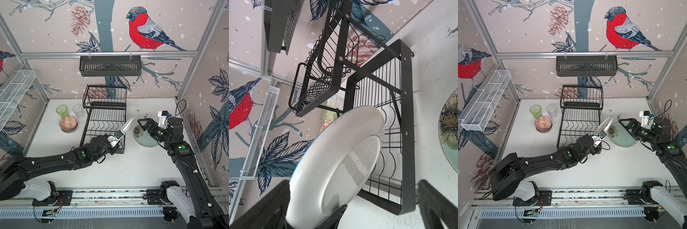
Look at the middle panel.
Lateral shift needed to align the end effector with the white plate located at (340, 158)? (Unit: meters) About 0.015m left.
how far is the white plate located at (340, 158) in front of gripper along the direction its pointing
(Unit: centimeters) I'd say 5.1cm.
